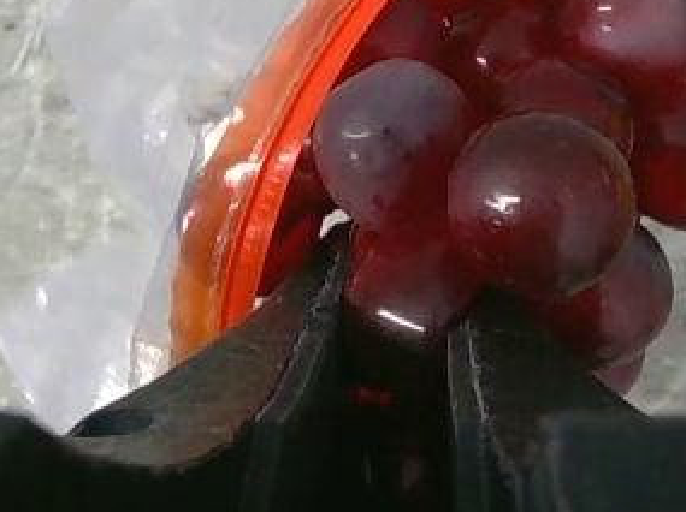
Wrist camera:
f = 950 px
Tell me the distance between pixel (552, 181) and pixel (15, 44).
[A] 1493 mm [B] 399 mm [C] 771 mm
B
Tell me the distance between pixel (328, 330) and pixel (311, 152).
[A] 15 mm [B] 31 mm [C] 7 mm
B
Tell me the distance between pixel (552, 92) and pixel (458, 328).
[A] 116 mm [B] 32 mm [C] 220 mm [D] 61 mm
B
